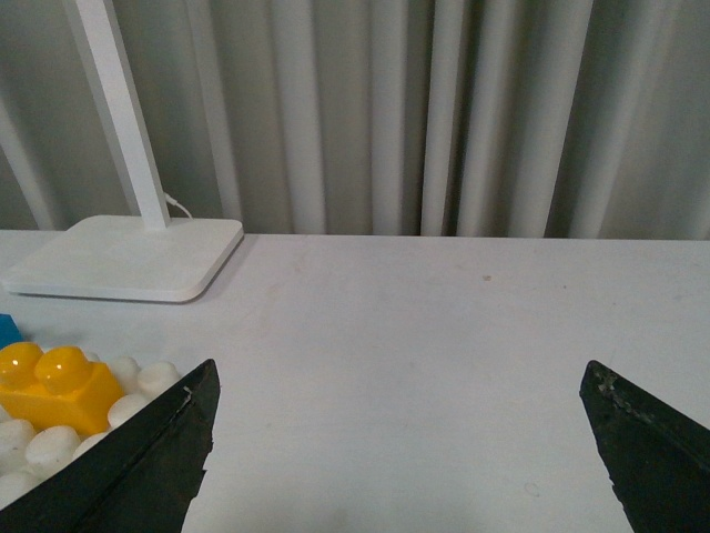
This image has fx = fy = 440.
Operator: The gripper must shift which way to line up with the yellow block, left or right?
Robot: left
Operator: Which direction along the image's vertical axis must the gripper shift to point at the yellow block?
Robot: down
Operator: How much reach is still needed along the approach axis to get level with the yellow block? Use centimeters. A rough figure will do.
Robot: approximately 10 cm
